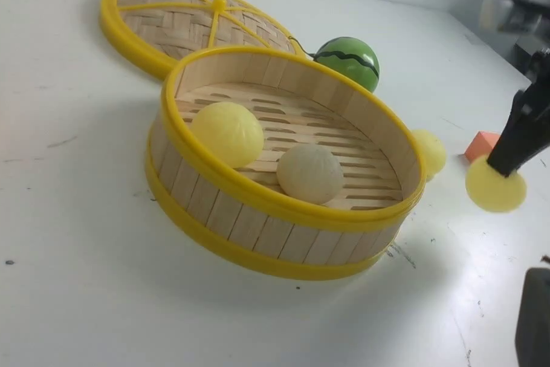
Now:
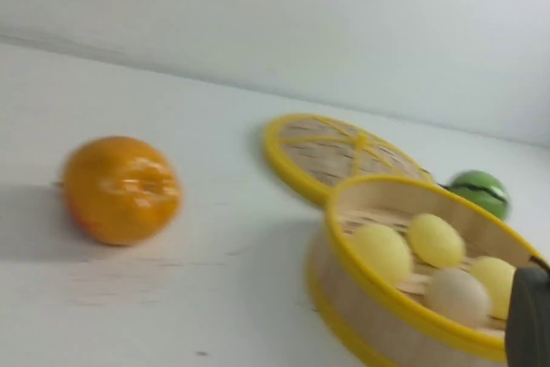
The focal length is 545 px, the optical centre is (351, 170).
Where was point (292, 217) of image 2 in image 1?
[132, 98]
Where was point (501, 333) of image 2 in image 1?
[358, 205]
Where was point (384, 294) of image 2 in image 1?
[225, 178]
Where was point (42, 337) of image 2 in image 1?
out of view
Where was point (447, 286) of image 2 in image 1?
[299, 164]
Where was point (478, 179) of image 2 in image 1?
[349, 46]
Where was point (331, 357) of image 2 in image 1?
[175, 247]
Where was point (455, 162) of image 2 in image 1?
[331, 28]
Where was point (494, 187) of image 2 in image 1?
[364, 54]
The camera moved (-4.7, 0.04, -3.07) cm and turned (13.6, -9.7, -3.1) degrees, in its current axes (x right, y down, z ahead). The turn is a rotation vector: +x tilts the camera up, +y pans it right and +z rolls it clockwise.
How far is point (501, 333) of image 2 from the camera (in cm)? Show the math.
Same point in image 1: (358, 205)
Lens distortion: small
With the camera's turn undone = (358, 205) rotated by (-13.6, 9.7, 3.1) degrees = (449, 344)
Shift in x = 449 - 501 = -52 px
Pixels from centre = 449 - 351 = 98 px
Depth = (focal length · move right - pixels from centre · move ahead) / shift = (545 · (-4.7) - 98 · (-3.07)) / (-52) = (-2561.5 - (-300.86)) / (-52) = -2260.64 / (-52) = 43.5 cm
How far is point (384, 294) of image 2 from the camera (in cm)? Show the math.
Same point in image 1: (225, 178)
Lens distortion: small
With the camera's turn undone = (225, 178) rotated by (-13.6, 9.7, 3.1) degrees = (314, 304)
Shift in x = 314 - 384 = -70 px
Pixels from centre = 314 - 351 = -37 px
Depth = (focal length · move right - pixels from centre · move ahead) / shift = (545 · (-4.7) - (-37) · (-3.07)) / (-70) = (-2561.5 - 113.59) / (-70) = -2675.09 / (-70) = 38.2 cm
